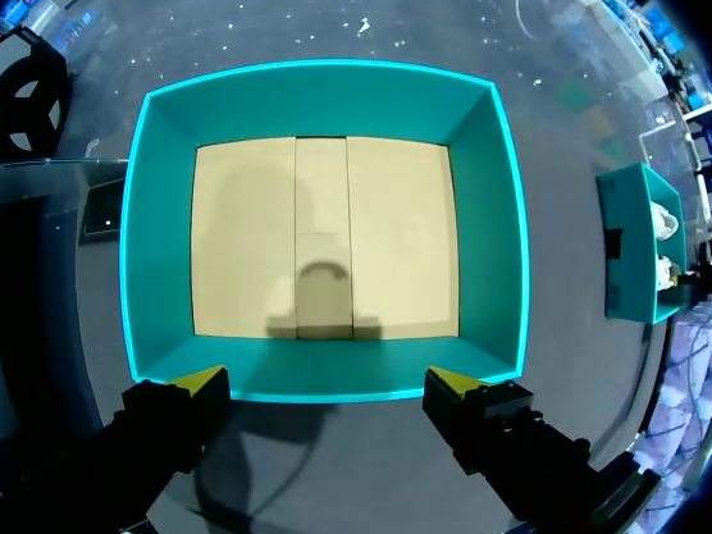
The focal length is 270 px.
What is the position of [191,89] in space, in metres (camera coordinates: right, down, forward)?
(-0.164, -0.186, 0.196)

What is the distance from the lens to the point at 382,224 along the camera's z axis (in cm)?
33.6

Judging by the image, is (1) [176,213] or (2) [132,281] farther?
(1) [176,213]

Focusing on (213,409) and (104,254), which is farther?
(104,254)

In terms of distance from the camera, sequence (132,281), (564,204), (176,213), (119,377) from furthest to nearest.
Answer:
(564,204), (119,377), (176,213), (132,281)

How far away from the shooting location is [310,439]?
32.9cm

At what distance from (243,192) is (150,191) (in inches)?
4.92

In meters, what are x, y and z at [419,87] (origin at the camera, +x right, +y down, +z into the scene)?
(0.069, -0.186, 0.232)

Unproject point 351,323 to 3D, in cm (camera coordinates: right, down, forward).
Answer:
(-0.5, 6.9, 32.9)

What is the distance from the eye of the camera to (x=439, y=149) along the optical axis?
1.137ft

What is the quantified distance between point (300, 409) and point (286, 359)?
12.4cm

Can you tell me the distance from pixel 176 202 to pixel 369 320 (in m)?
0.284

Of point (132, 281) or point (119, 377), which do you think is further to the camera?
point (119, 377)

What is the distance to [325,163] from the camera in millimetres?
329

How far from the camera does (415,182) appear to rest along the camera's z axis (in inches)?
13.44

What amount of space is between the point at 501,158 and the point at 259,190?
0.284 m

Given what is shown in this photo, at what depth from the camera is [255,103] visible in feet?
0.801

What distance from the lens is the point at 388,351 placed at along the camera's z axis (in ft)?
0.943

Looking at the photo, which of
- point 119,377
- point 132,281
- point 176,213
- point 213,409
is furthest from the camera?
point 119,377

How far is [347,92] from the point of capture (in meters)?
0.244

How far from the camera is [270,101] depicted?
0.247 meters

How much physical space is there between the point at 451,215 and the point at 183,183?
35.6cm

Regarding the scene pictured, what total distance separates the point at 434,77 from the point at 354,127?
12.8 cm
